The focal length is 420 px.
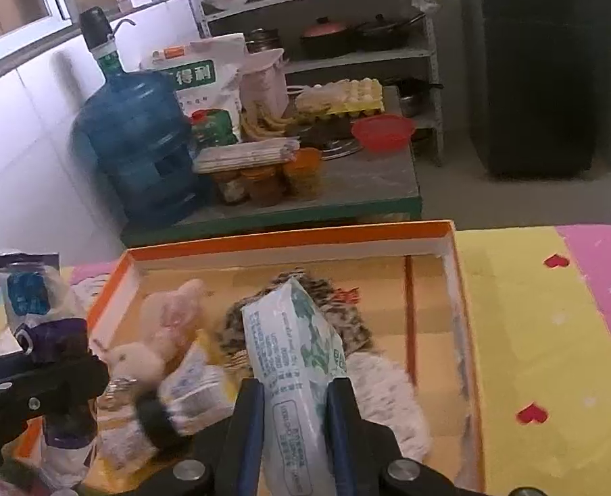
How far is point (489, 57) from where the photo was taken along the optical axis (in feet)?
4.736

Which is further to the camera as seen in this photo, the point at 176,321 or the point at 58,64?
the point at 58,64

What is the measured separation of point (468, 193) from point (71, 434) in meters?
1.847

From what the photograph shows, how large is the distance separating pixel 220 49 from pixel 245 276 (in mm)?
1068

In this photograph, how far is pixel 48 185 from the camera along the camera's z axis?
831 millimetres

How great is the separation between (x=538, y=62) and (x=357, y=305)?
1.672 m

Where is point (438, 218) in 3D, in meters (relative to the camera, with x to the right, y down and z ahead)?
(0.552, -0.129, 1.665)

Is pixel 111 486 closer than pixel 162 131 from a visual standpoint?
Yes

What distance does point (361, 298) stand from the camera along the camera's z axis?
30.7 cm

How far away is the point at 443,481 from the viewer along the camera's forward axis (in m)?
0.071

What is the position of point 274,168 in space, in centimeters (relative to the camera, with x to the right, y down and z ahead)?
(-7.2, -18.9, 96.7)

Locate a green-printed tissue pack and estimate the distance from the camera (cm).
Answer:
(299, 389), 11.1 cm

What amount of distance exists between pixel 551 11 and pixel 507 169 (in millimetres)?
781

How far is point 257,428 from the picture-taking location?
98 millimetres

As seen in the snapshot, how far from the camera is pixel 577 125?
1549mm

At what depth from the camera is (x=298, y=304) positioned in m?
0.133

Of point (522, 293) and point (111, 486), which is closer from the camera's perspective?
point (111, 486)

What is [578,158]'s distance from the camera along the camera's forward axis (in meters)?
1.646
